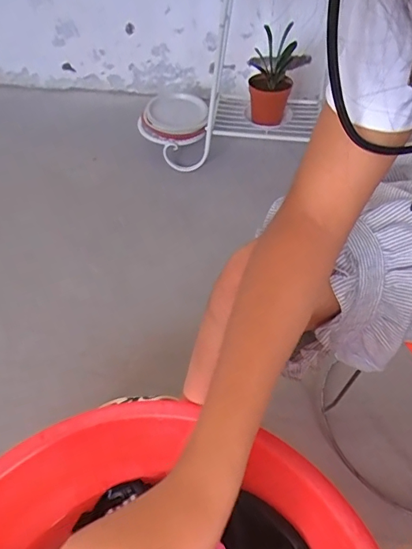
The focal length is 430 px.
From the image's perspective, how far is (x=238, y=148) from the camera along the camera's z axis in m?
1.170

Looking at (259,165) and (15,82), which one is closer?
(259,165)

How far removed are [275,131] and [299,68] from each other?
36.1 cm

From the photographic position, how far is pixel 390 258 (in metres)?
0.421

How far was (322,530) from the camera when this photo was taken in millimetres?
532

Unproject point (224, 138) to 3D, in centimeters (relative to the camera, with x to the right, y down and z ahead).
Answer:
(4.9, -36.6, 116.1)

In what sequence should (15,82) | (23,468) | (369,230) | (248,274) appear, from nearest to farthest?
(248,274), (369,230), (23,468), (15,82)

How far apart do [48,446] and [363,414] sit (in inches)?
21.17

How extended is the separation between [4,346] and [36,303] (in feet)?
0.387

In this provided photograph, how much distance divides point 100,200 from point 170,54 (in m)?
0.503

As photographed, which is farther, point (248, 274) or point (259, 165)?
point (259, 165)

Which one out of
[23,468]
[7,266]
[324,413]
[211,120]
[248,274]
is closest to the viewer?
[248,274]

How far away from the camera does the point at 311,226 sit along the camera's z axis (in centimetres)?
33.4

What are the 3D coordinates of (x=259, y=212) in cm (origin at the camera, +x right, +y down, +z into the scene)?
(14.0, -16.1, 112.5)

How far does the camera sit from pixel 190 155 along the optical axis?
1195mm

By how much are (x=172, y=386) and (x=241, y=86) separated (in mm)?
1030

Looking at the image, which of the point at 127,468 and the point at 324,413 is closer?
the point at 127,468

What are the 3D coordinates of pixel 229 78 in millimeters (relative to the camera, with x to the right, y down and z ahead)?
(73, -614, 1356)

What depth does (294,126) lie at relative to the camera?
3.841 ft

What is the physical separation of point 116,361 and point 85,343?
0.082m

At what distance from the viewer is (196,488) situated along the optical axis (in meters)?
0.221

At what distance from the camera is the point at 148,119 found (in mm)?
1158

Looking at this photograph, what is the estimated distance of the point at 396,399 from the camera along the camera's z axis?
2.640 ft
